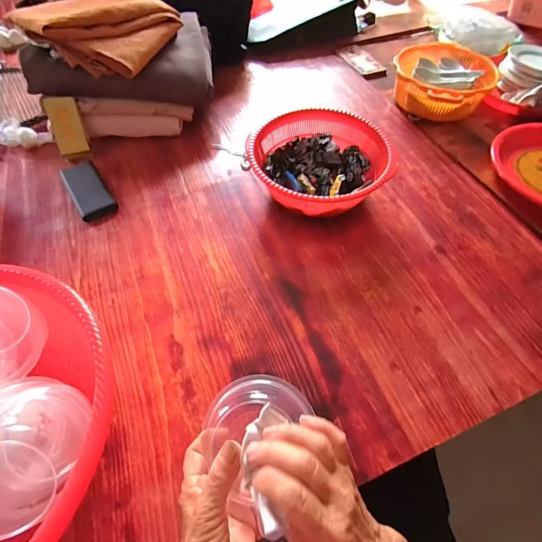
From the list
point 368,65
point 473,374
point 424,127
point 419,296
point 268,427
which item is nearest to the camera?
point 268,427

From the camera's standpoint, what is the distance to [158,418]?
1.386 feet

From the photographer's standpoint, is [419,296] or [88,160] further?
[88,160]

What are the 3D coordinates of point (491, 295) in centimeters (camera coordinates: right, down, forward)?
(33.2, 3.6, 51.9)

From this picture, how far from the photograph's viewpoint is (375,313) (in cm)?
50.0

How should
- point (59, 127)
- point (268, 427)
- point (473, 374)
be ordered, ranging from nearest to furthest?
point (268, 427) < point (473, 374) < point (59, 127)

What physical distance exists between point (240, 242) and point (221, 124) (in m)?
0.349

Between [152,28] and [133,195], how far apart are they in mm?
326

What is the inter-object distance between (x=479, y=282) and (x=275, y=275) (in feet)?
1.027

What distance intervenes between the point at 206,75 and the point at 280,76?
26.5cm

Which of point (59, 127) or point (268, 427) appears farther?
point (59, 127)

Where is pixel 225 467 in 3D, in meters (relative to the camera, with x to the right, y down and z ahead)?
(-0.036, 0.157, 0.275)

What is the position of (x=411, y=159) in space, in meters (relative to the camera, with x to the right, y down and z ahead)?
(0.279, -0.220, 0.685)

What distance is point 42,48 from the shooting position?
2.088ft

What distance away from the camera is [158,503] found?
0.375m

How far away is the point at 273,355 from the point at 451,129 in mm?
655

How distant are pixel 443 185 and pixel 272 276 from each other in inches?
14.79

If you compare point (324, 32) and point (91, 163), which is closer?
point (91, 163)

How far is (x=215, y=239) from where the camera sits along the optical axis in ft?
1.902

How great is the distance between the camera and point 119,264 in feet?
1.816

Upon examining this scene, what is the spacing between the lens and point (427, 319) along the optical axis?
1.633 ft

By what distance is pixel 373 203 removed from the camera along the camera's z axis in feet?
2.025

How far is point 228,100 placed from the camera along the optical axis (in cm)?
82.3
